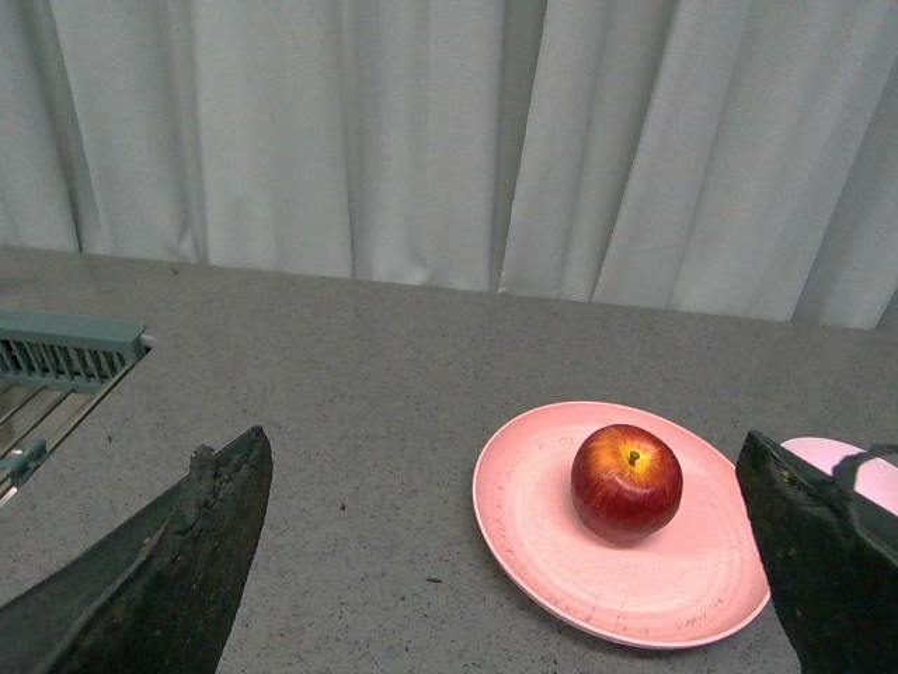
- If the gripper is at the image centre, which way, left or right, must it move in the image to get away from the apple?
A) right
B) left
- B) left
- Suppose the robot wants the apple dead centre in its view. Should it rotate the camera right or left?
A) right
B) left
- A) right
